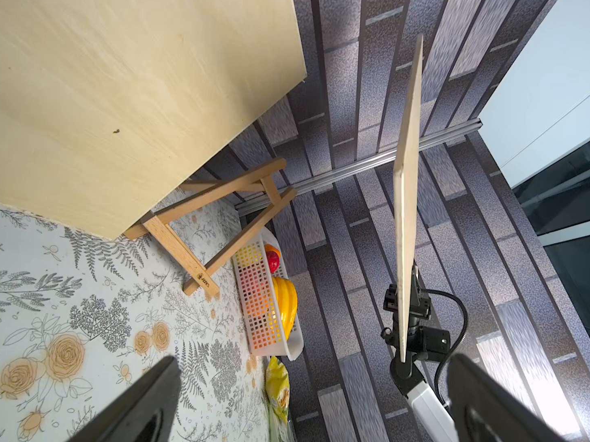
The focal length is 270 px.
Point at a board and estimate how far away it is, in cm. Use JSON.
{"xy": [94, 78], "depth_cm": 19.6}
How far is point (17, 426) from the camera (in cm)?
22.0
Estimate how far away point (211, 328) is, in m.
0.563
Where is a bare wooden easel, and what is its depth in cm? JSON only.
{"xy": [256, 179], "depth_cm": 48.3}
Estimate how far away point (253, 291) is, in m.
0.734
